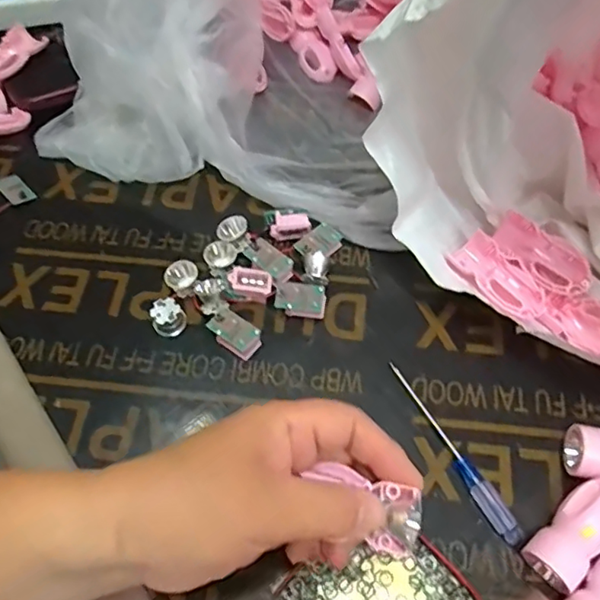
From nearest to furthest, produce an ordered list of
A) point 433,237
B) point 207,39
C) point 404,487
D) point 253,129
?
point 404,487 → point 433,237 → point 207,39 → point 253,129

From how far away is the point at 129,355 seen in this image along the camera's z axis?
1.276 ft

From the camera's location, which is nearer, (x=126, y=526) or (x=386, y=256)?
(x=126, y=526)

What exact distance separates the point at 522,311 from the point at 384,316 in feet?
0.305

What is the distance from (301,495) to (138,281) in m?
0.230

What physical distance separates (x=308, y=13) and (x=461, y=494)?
452 millimetres

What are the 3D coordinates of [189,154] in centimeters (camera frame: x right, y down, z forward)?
(-7.8, -10.3, 40.6)

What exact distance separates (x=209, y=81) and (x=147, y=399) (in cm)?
23.6

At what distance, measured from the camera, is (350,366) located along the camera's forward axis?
0.384m

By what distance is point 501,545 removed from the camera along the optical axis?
1.081ft

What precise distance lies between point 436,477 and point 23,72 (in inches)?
18.37

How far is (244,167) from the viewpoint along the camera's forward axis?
0.433 m

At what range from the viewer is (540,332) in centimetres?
33.9

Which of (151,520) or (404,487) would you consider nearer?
(151,520)

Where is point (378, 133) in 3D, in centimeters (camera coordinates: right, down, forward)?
(4.7, -9.8, 33.7)

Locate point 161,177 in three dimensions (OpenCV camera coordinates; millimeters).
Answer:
(-103, -92, 427)

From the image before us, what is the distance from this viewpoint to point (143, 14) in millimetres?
418

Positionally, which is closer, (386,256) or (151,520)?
(151,520)

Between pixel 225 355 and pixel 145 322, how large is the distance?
0.064 meters

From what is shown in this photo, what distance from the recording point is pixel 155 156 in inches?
16.71

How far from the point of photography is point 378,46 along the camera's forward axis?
0.288 m

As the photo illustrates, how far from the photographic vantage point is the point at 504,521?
0.325 meters

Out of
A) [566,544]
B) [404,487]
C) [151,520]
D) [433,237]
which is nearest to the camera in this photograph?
[151,520]
